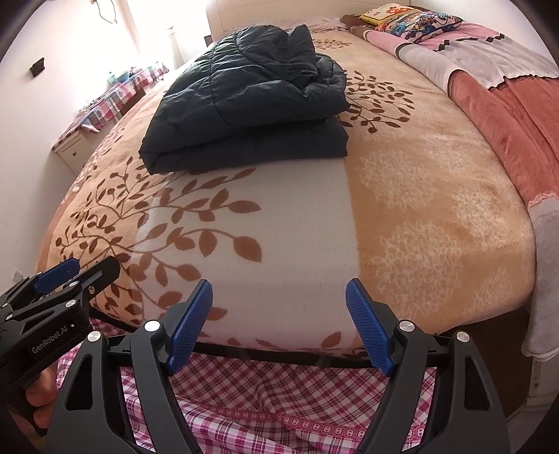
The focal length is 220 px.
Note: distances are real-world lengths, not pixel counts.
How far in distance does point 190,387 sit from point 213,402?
0.136 feet

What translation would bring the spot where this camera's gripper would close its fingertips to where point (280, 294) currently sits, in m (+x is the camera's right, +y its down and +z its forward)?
(0.001, 0.021, 0.055)

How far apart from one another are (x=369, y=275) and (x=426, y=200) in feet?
0.39

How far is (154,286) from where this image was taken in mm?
206

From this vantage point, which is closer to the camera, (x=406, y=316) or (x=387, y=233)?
(x=406, y=316)

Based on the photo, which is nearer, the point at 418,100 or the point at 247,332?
the point at 247,332

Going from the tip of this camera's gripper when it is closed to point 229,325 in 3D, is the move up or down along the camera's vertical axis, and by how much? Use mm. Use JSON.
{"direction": "down", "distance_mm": 57}

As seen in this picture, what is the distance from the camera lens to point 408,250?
0.580 feet

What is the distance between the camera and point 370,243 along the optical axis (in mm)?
187

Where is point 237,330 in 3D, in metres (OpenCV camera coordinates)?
(-0.040, 0.098, 0.192)

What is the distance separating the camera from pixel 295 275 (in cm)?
18.5

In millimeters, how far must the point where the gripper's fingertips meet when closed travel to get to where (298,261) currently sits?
63

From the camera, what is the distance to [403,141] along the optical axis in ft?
0.84

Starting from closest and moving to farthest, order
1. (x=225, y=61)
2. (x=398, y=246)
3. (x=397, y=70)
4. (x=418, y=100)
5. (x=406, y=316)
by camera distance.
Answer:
(x=406, y=316) < (x=398, y=246) < (x=225, y=61) < (x=418, y=100) < (x=397, y=70)

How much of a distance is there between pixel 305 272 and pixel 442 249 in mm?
142

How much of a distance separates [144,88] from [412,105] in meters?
2.05

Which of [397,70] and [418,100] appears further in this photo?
[397,70]

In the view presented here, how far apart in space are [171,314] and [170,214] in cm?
18.6

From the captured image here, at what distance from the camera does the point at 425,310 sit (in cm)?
15.6

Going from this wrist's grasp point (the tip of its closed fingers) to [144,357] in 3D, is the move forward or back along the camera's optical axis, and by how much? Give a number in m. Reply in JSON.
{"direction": "back", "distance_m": 0.073}

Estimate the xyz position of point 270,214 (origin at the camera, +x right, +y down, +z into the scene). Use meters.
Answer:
(-0.007, -0.015, 0.218)

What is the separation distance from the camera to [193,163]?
0.25 metres

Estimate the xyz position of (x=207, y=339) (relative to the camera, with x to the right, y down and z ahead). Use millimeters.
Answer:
(-80, 125, 212)

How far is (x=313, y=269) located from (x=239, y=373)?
0.634ft

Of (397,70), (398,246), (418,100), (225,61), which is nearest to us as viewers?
(398,246)

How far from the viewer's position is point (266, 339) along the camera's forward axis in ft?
0.62

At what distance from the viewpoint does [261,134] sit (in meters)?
0.23
